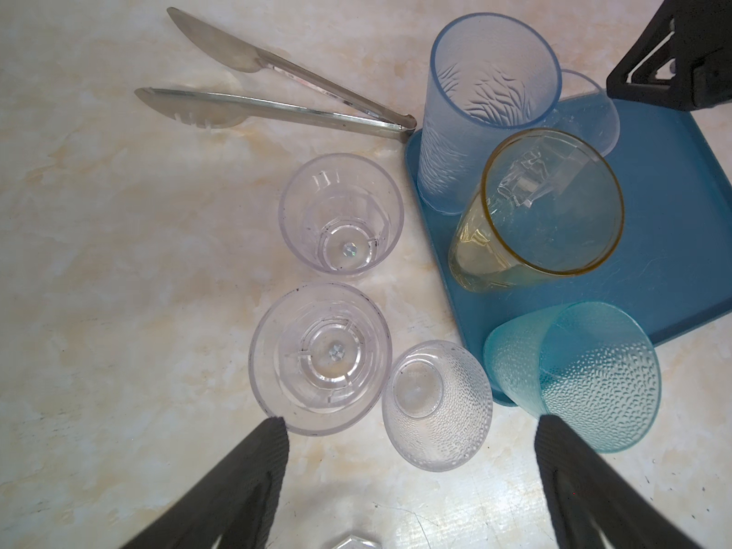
### Report fingertip-to-tray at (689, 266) range.
Approximately 40.5 centimeters.

